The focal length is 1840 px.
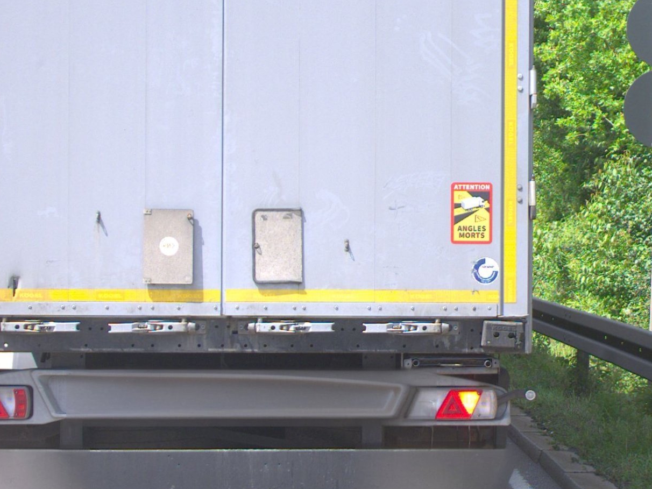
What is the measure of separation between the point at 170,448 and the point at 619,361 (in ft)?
17.7

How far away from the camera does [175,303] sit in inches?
293

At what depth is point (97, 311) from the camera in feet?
25.3

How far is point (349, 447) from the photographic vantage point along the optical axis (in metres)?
8.70

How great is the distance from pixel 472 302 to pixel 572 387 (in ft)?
26.4

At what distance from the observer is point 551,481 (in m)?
10.9

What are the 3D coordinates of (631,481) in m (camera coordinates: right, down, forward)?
(1.68, 1.30, 10.13)

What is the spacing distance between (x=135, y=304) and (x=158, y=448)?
128 centimetres

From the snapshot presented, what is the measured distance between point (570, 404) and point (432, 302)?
21.7 feet

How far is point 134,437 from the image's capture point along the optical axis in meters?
8.42

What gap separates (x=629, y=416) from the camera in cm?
1307

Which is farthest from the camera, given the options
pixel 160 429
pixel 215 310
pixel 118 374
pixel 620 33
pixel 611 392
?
pixel 620 33

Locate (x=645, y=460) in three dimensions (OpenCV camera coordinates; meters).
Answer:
(1.88, 1.26, 10.80)

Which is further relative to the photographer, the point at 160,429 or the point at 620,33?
the point at 620,33

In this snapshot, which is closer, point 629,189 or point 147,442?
point 147,442

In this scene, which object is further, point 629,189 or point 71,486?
point 629,189

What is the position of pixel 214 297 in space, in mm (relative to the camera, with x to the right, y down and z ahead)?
(-449, 212, 7457)

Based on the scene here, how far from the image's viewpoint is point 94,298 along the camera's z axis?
7457 mm

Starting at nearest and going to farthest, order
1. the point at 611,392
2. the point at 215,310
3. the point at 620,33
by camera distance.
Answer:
the point at 215,310 → the point at 611,392 → the point at 620,33

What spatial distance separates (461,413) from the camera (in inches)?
302

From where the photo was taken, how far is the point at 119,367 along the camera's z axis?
30.0 feet

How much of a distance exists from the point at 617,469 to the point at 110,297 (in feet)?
13.4

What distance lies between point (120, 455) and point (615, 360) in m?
5.76
